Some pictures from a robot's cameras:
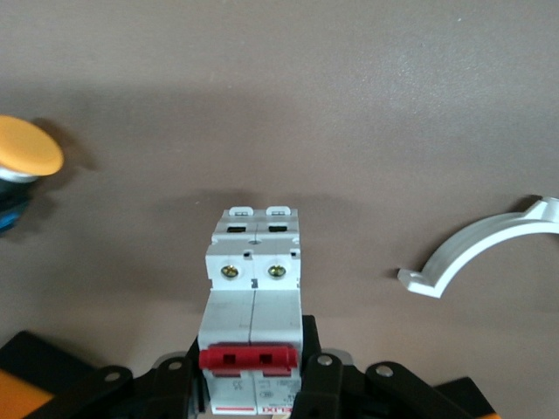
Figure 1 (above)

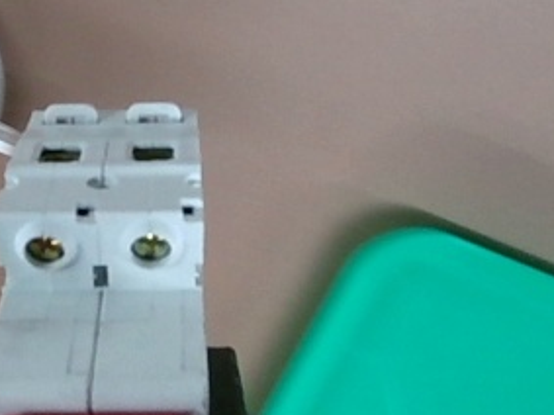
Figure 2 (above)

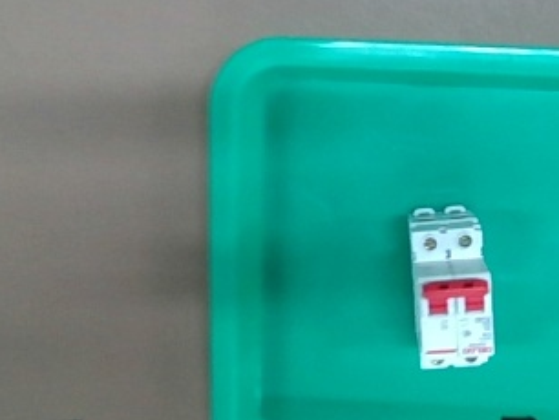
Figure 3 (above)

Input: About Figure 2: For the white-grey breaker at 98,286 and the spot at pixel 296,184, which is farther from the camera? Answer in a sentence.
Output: The spot at pixel 296,184 is further.
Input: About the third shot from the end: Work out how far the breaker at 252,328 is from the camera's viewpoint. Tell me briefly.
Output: Looks like 4.6 in.
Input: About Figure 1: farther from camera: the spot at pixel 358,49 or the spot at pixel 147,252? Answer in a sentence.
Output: The spot at pixel 147,252 is deeper.
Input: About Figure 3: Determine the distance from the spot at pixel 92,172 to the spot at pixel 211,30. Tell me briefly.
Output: Approximately 4.2 in.
